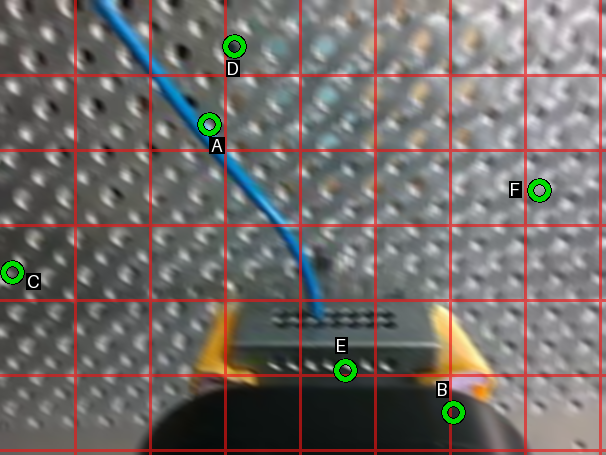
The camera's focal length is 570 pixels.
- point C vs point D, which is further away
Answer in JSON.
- {"answer": "point C"}
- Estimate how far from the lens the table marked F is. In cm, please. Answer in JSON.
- {"answer_cm": 25.9}
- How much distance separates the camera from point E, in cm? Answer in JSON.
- {"answer_cm": 11.2}
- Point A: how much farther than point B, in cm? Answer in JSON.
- {"answer_cm": 17.4}
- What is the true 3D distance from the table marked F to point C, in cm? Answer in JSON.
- {"answer_cm": 25.5}
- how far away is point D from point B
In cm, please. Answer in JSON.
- {"answer_cm": 19.5}
